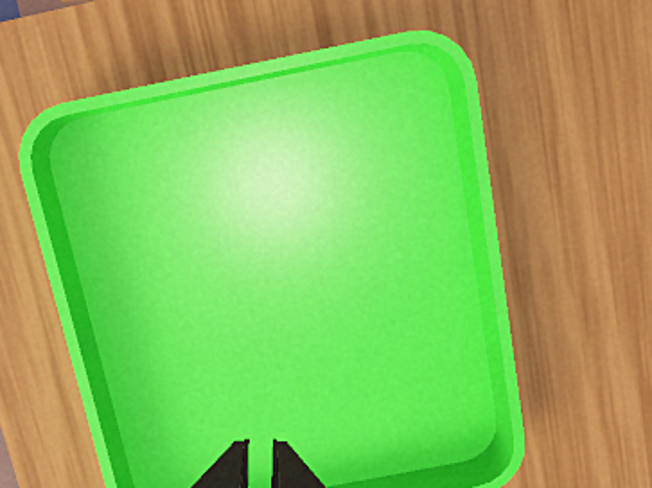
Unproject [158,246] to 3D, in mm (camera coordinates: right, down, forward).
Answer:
(-73, 1, 281)

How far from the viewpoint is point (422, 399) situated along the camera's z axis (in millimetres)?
302

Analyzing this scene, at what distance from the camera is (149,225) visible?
28.0 centimetres

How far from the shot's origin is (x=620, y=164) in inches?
11.66

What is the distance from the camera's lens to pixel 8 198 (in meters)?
0.28

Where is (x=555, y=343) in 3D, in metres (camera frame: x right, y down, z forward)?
(0.104, 0.046, 0.307)

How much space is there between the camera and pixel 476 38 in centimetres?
28.3

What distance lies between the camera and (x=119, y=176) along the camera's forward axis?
275mm

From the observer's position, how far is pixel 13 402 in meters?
0.29

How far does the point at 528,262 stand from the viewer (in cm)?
30.0
